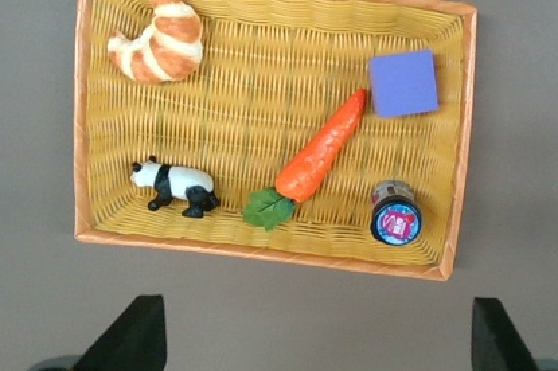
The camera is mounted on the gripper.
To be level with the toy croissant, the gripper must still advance 37.1 centimeters.
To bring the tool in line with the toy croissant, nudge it left.
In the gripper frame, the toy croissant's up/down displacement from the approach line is 11.0 centimeters up.
